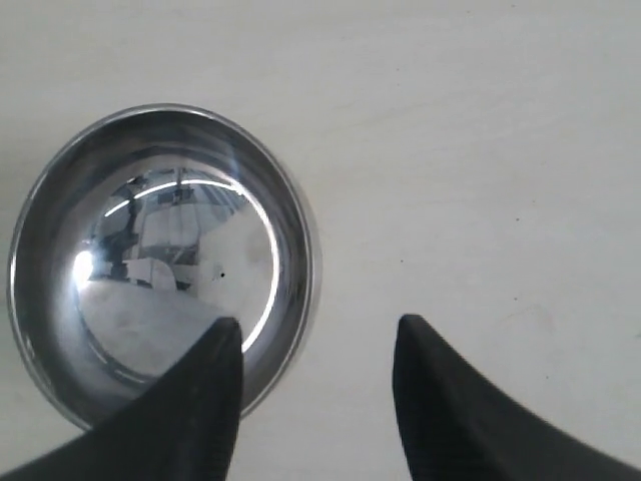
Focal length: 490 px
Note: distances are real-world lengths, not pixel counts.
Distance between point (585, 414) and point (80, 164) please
~24.8 cm.
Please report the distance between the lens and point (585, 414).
~21.8 cm.
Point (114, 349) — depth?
~23.6 cm.
